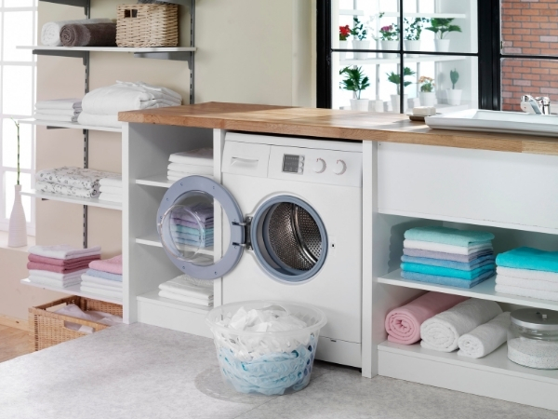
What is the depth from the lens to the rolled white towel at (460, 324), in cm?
296.5
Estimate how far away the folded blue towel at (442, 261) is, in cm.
292.6
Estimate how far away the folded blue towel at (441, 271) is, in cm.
292.4
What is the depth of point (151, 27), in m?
3.98
